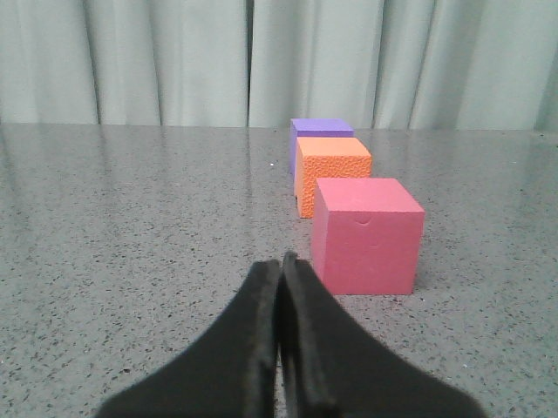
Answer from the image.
**checking depth order, the spot at pixel 519,93 or the spot at pixel 89,328 nearer the camera?**
The spot at pixel 89,328 is nearer.

**the depth at the spot at pixel 276,242?**
Roughly 34.2 cm from the viewpoint.

**What's the as-the-crow-flies distance from the spot at pixel 519,93 to the spot at pixel 303,388?**
Just about 79.7 cm.

**What is the depth value of the spot at pixel 517,64?**
The depth is 70.9 cm.

**Work out whether the spot at pixel 303,388 or the spot at pixel 470,30 is the more distant one.**
I'd go with the spot at pixel 470,30.

**Has the spot at pixel 342,114 got more than 40 cm of space between it and the camera? Answer yes or no.**
yes

**Please give distance of the spot at pixel 517,64 from the spot at pixel 342,114.**
Looks like 29.8 cm.

